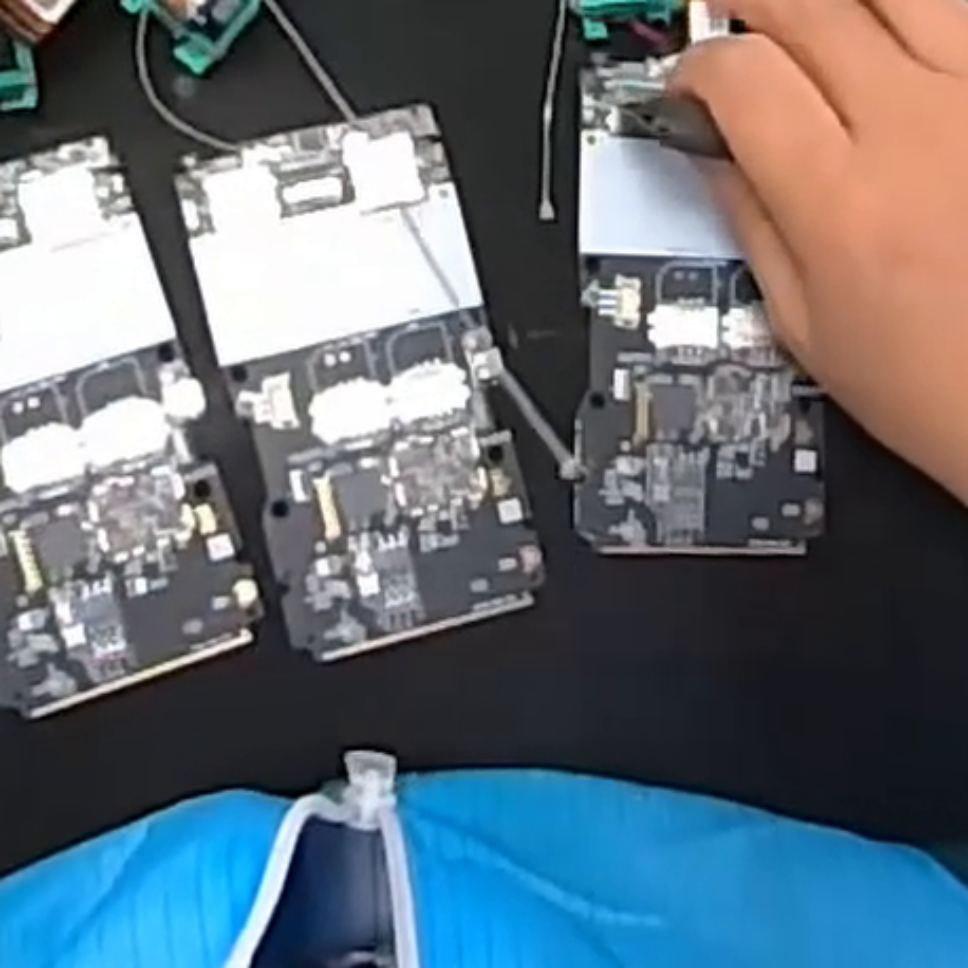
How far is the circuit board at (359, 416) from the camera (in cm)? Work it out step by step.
Opposite edges: (299, 128), (425, 635)
True size ≈ 13.2 cm
Size in pixels = √((425 − 299)² + (635 − 128)²) = 522 px
Focal length ≈ 1520 px
Depth = focal length × true size / size in pixels = 1520 × 13.2 / 522 = 38.4 cm
